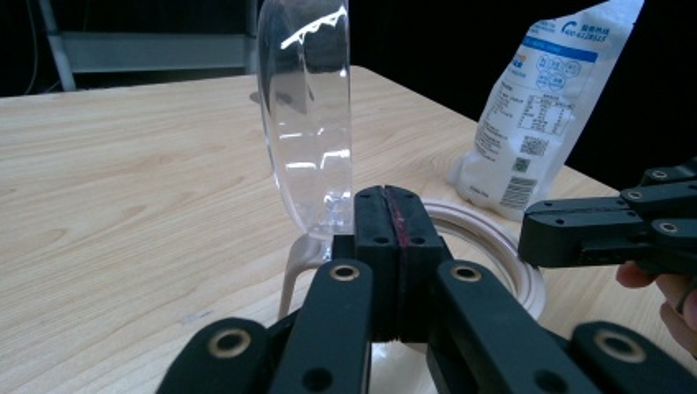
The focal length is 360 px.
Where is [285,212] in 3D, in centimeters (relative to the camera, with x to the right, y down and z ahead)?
(-5.2, 1.2, 29.4)

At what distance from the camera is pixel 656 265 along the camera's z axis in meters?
0.134

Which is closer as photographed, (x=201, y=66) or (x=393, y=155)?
(x=393, y=155)

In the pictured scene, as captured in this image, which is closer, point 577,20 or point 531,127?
point 577,20

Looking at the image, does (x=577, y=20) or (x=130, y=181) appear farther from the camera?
(x=130, y=181)

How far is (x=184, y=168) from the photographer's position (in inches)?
12.58

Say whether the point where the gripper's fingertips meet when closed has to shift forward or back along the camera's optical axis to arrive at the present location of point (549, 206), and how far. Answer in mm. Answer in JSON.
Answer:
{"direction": "forward", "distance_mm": 36}

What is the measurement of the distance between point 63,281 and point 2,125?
216 mm

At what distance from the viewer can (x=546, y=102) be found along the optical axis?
289 millimetres

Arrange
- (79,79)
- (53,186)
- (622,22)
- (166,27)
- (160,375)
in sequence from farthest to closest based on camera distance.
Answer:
1. (166,27)
2. (79,79)
3. (53,186)
4. (622,22)
5. (160,375)

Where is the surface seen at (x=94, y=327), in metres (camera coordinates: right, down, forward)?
(-0.138, 0.070, 0.191)

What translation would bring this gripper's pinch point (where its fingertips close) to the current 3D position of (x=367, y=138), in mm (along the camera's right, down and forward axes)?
(13, -78, 315)

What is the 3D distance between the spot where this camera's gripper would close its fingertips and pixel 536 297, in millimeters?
70

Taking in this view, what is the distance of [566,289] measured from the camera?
279 mm

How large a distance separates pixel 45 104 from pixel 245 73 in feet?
4.761

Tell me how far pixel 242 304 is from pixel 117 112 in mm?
287

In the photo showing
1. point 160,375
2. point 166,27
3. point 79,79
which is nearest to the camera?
point 160,375

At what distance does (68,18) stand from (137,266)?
1501 mm

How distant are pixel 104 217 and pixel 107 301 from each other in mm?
77

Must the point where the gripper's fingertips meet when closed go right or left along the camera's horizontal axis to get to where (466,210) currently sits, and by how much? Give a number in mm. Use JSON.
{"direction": "right", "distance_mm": 47}

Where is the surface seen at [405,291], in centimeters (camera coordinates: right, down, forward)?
(1.2, 2.0, 7.7)

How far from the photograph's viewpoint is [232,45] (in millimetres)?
1602

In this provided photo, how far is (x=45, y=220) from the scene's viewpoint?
0.244m

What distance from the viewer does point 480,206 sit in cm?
34.3

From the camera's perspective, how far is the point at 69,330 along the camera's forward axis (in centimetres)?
18.8

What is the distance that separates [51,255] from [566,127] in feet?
1.267

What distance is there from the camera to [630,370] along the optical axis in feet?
0.150
